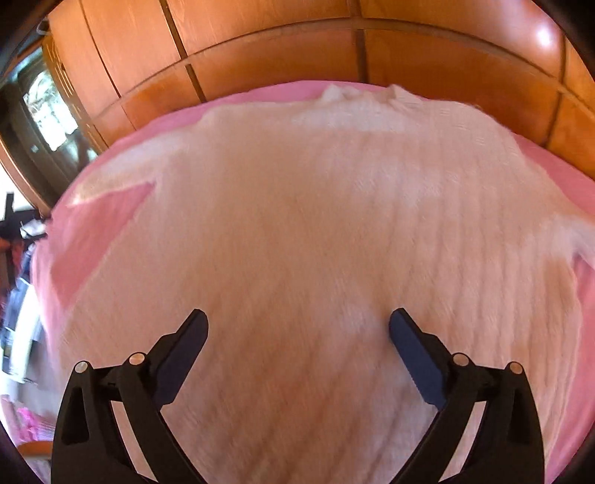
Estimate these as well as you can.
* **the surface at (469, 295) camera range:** 10.5 cm.
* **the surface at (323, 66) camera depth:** 29.3 cm.
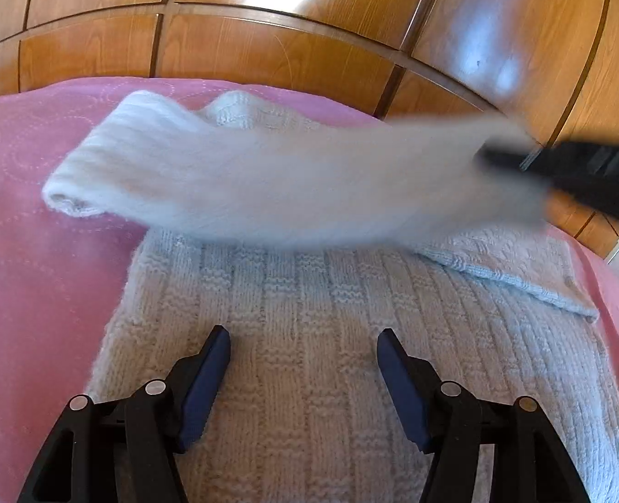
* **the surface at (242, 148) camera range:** 19.5 cm.
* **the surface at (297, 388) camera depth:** 10.9 cm.
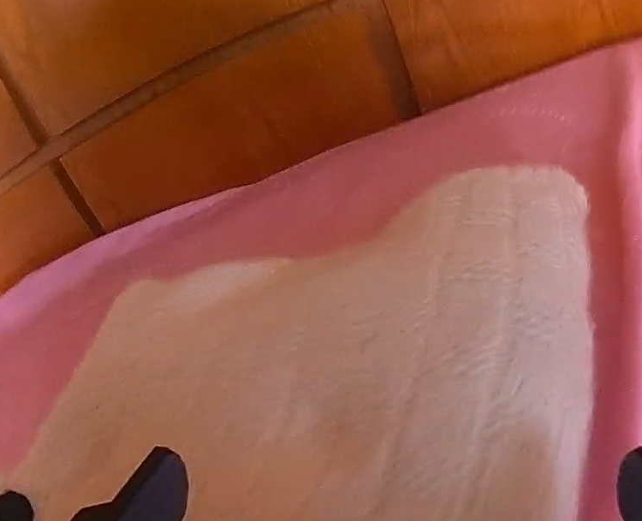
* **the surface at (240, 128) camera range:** 52.7 cm.
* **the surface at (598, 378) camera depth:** 17.4 cm.
